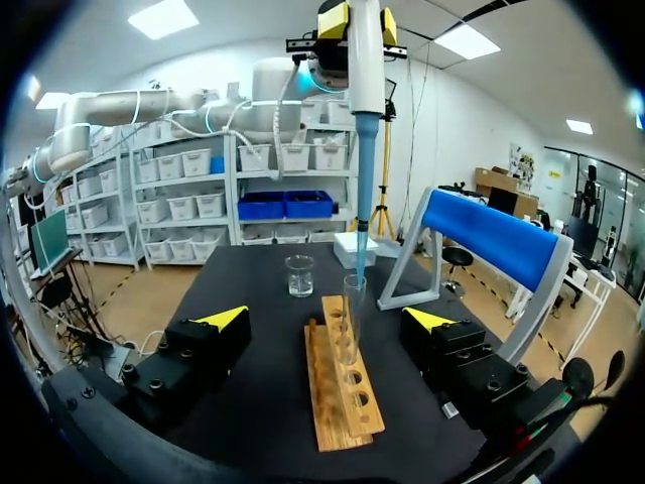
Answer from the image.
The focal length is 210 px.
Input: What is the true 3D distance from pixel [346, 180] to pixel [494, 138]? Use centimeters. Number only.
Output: 284
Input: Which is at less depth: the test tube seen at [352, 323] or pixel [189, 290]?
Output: test tube seen at [352, 323]
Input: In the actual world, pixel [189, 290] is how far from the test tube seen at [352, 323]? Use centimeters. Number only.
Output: 47
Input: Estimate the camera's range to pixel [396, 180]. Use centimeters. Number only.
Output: 249
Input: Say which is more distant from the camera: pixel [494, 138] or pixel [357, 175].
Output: pixel [494, 138]
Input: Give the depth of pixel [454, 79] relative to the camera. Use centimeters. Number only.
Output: 208
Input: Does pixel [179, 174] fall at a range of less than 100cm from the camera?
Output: nope
